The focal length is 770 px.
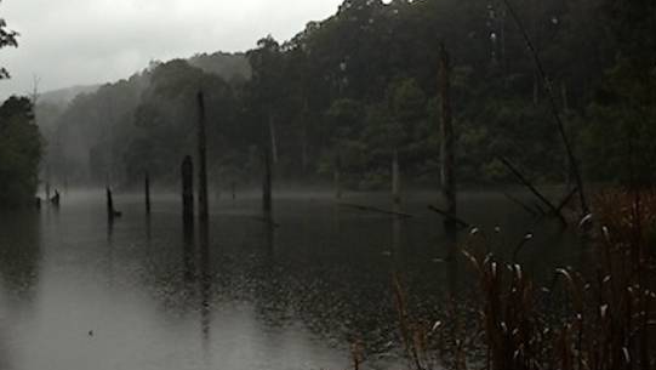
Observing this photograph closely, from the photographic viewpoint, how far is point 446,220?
1122 inches

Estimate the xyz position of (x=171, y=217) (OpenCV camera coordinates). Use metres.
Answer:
(-8.64, 1.81, 42.42)

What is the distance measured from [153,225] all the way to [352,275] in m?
21.0

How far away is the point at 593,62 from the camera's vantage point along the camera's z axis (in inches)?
2828

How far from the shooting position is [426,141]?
241ft

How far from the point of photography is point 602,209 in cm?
2171

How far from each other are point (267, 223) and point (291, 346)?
935 inches

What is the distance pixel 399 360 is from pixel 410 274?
297 inches

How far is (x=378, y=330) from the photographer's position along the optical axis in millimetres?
11268

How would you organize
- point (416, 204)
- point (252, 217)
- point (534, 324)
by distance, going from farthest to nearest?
point (416, 204)
point (252, 217)
point (534, 324)

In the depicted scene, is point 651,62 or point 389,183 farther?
point 389,183

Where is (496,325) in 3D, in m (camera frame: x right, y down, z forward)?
(0.96, 0.80, 4.44)

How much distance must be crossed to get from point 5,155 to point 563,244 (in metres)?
43.5

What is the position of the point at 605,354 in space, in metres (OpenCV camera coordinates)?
(1.54, 0.94, 4.32)

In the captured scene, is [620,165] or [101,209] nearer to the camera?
[620,165]

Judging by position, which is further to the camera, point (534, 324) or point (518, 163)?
point (518, 163)

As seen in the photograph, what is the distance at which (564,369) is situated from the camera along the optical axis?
170 inches

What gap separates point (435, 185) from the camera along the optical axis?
72730mm

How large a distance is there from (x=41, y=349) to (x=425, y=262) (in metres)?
10.2

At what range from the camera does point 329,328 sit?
11667 millimetres

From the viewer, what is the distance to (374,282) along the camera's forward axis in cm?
1636

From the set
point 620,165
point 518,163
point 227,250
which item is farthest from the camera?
point 518,163

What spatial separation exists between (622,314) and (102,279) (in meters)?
15.6
